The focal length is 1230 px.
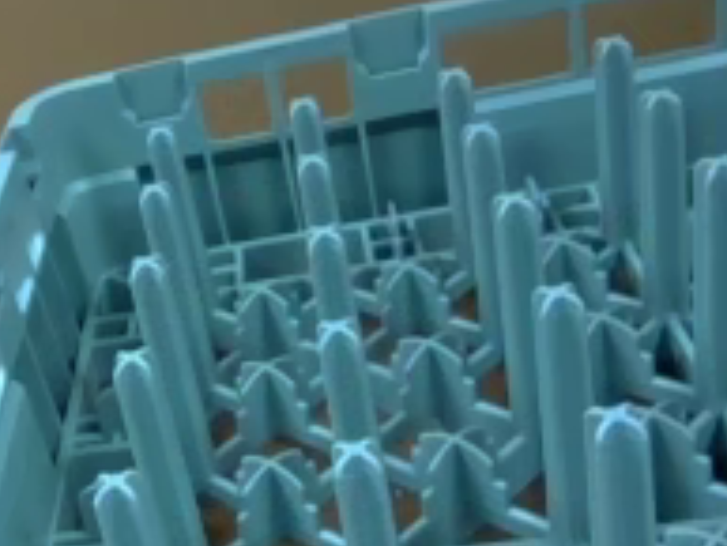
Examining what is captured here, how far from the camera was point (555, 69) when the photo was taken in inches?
20.21

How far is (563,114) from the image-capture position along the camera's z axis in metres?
0.510

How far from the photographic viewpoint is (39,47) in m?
0.585

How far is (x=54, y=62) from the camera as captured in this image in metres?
0.590

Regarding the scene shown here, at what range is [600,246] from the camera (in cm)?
49.2

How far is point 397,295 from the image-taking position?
45.3 centimetres

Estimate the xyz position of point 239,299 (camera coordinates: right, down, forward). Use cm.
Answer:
(-4.7, 1.0, 45.5)

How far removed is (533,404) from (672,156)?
92 millimetres

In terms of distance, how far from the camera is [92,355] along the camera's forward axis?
46.7cm

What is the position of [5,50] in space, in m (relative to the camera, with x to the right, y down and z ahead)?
(-0.175, -0.111, 0.585)

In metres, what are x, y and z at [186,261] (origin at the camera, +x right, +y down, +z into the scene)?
(-0.060, -0.004, 0.415)

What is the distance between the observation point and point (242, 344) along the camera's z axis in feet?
1.479

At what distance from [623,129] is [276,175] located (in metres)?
0.133

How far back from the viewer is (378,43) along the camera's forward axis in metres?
0.501
